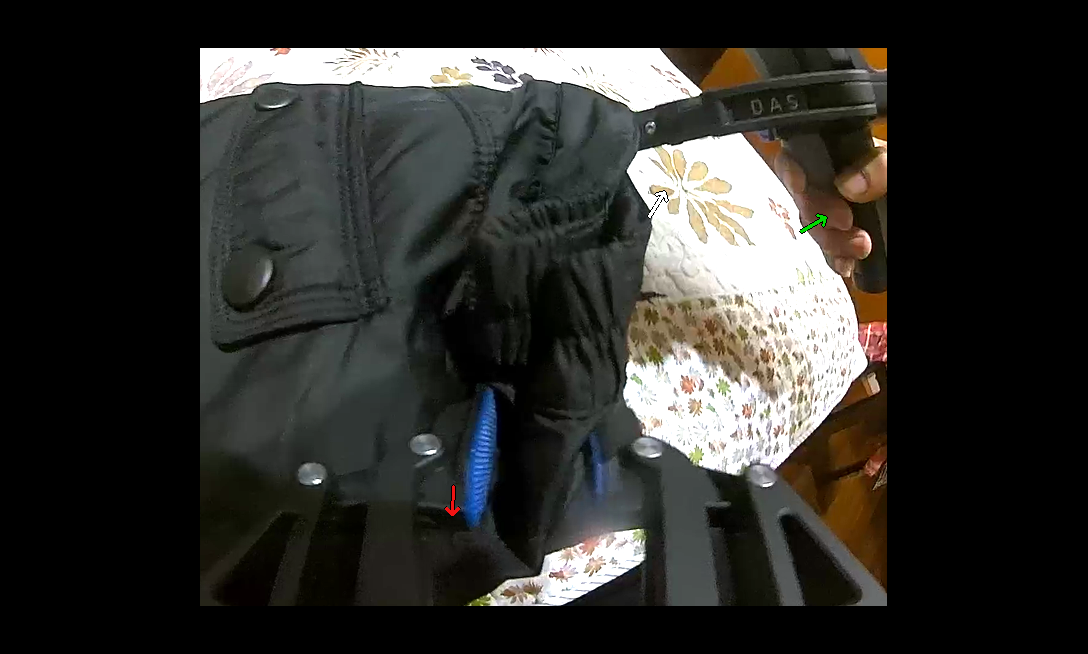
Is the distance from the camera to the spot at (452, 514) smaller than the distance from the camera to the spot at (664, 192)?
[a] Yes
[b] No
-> [a]
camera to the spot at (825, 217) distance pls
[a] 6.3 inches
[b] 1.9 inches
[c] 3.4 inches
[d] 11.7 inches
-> [a]
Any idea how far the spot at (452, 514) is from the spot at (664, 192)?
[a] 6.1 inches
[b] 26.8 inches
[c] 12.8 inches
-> [c]
